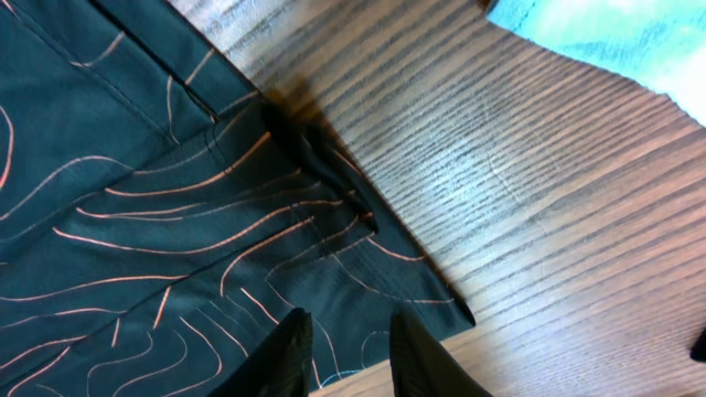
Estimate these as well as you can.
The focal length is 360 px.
Operator: With respect to the black garment @ (194, 220), is the light-blue garment @ (638, 38) on the right or the left as seen in the photo?
Robot: Right.
Operator: Which way does the black garment @ (194, 220) have to go in the picture to reach the light-blue garment @ (638, 38)? Up or down?
Robot: Up.
